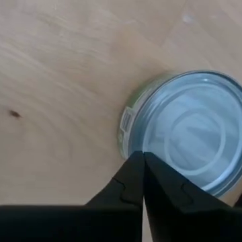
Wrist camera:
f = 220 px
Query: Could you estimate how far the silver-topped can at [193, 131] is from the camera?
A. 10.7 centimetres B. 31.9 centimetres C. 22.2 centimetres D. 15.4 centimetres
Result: D. 15.4 centimetres
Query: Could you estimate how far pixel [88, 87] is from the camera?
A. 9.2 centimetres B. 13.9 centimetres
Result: B. 13.9 centimetres
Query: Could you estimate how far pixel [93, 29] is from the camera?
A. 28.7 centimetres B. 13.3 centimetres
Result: B. 13.3 centimetres
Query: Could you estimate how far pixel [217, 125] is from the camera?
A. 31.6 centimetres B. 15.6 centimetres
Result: B. 15.6 centimetres
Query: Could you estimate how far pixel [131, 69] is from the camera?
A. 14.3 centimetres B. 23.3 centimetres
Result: A. 14.3 centimetres
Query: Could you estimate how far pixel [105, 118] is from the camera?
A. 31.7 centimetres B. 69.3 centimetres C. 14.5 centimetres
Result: C. 14.5 centimetres
